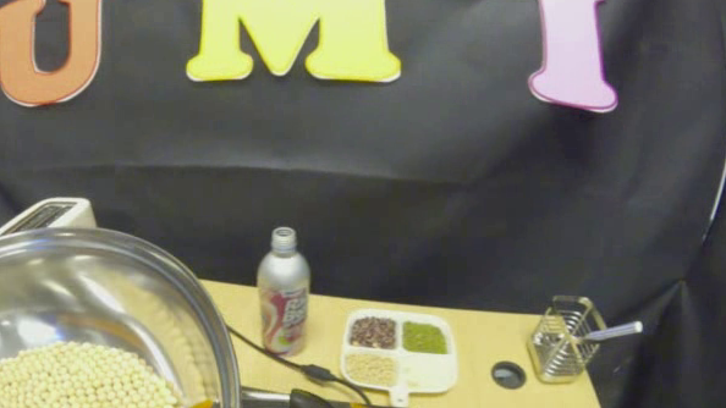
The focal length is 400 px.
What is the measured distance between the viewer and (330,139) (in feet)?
2.133

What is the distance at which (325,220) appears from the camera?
0.700 m

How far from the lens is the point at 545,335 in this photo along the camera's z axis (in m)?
0.501

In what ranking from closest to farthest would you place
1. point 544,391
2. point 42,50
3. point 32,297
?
point 32,297, point 544,391, point 42,50

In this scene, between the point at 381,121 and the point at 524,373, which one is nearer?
the point at 524,373

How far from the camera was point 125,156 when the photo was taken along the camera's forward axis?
63.8cm

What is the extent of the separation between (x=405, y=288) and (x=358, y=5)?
59.0 cm

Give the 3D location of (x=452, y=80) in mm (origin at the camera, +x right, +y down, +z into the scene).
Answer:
(156, -232, 608)

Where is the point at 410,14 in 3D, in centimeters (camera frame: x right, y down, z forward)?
(9.6, -35.6, 57.6)

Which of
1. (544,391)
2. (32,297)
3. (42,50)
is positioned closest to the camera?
(32,297)

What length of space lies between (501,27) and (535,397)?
631 mm

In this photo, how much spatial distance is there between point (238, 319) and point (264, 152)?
322 millimetres

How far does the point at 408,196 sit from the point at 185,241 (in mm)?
437

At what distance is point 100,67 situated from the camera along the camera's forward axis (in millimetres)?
568

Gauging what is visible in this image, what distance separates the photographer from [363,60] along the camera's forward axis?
606 millimetres

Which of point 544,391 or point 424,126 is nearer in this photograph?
point 544,391

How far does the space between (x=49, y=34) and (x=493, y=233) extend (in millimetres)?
954

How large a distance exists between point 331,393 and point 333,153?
0.428 meters

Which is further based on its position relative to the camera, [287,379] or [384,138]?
[384,138]

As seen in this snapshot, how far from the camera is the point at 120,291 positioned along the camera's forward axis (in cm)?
20.7

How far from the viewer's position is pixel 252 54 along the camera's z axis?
0.601 metres

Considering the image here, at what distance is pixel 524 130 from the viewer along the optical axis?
623mm

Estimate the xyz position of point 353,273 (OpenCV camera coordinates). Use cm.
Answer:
(-1.6, 14.8, 73.7)
